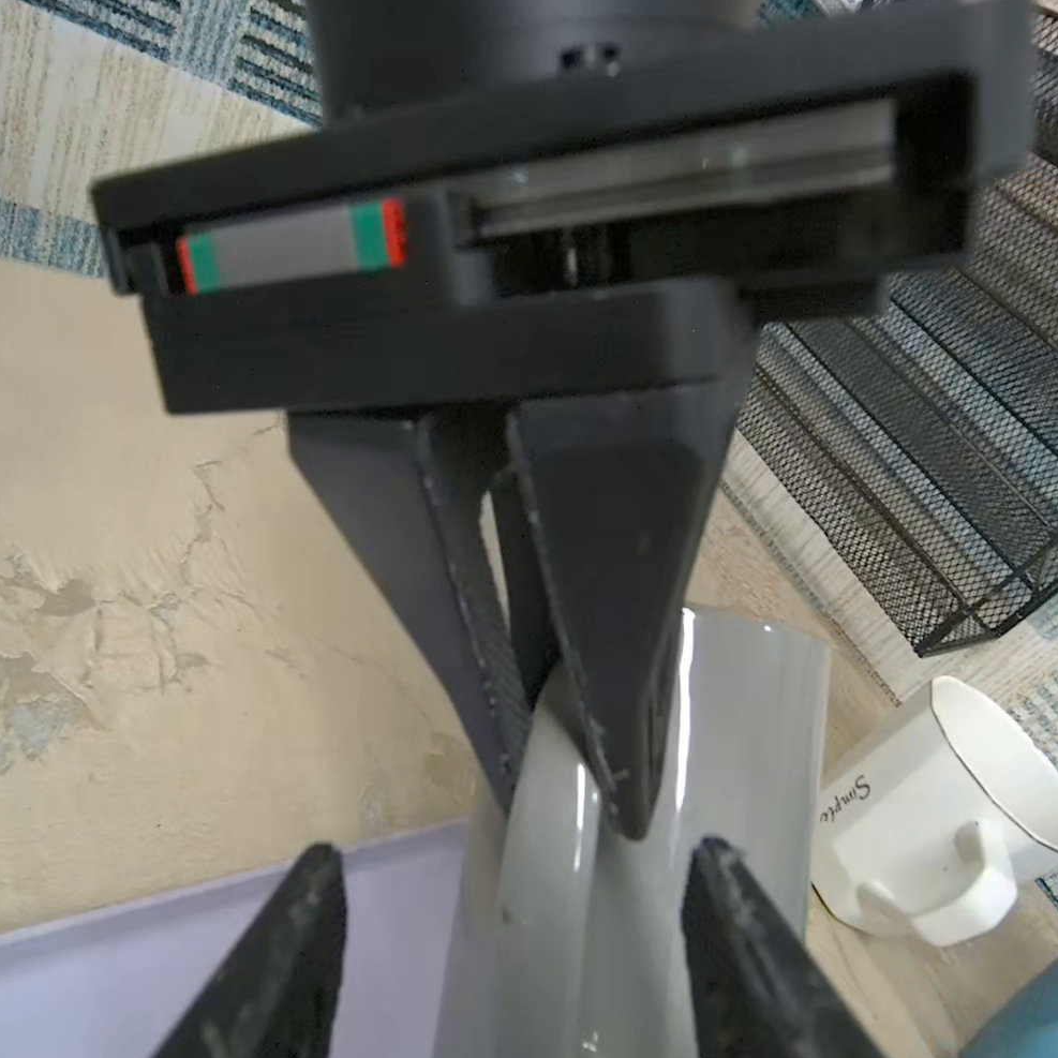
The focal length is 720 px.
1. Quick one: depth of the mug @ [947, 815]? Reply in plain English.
In this image, the depth of the mug @ [947, 815] is roughly 32.1 centimeters.
